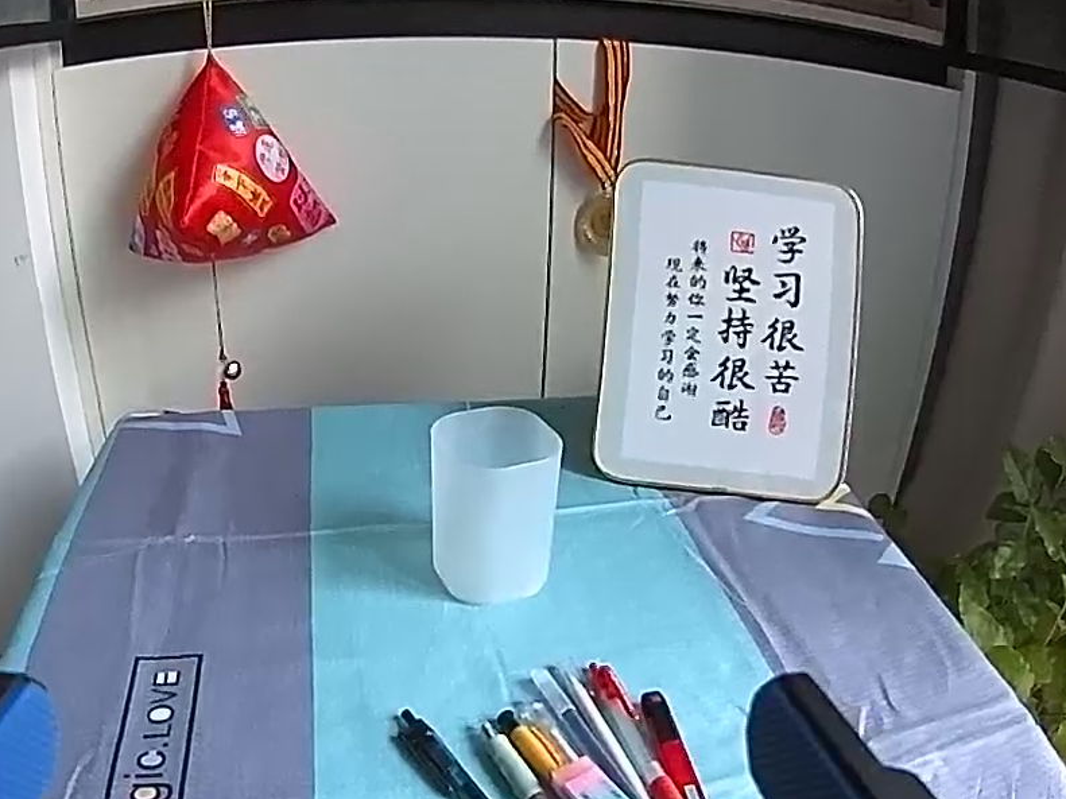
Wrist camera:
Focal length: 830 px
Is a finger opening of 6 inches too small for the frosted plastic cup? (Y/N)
N.

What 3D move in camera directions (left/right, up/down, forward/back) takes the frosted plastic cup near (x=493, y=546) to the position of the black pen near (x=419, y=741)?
Left by 1.7 inches; down by 3.4 inches; back by 3.2 inches.

